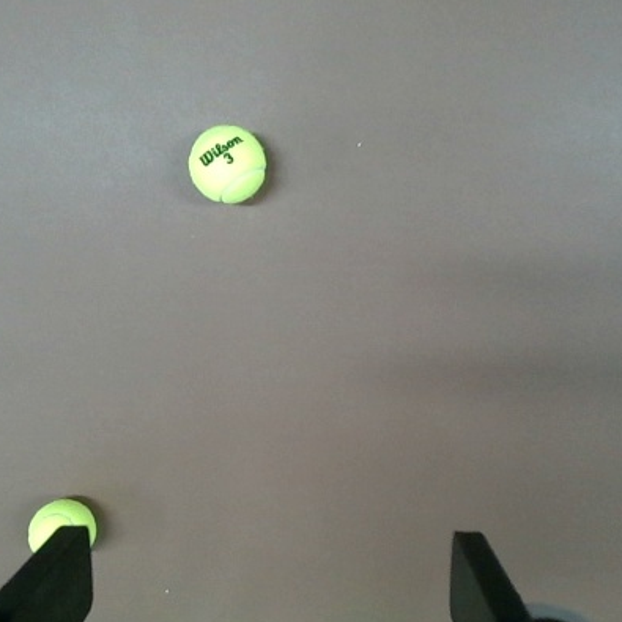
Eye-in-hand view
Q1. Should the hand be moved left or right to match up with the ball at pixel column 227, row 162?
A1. left

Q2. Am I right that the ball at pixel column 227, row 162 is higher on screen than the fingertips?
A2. yes

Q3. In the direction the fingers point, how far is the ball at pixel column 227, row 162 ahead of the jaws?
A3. 37.6 cm

